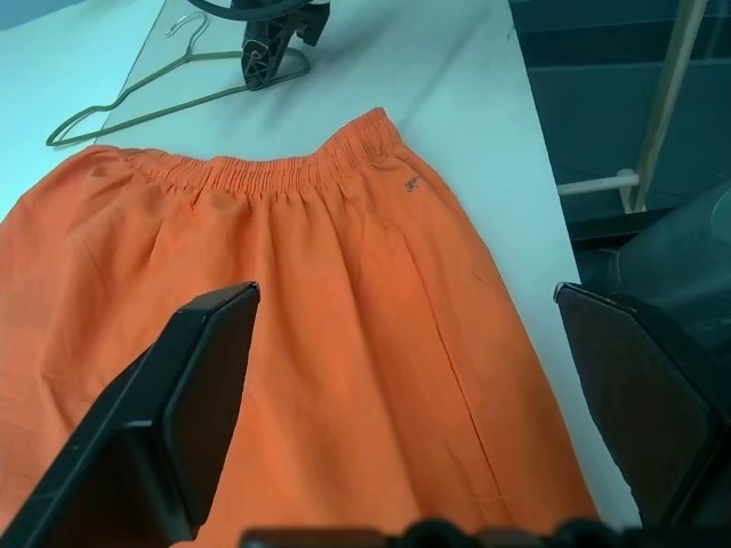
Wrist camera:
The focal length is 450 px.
Given pixel (353, 468) and the waistband at pixel (287, 172), return the one farther from the camera. Answer in a sentence. -> It's the waistband at pixel (287, 172).
Depth estimate for pixel (171, 71), please. No need to be exact. Answer in a sentence. -> I'd say 45 centimeters.
Give the depth of pixel (506, 129) relative to the camera. No need to be exact. Tell me briefly. -> Close to 27 centimeters.
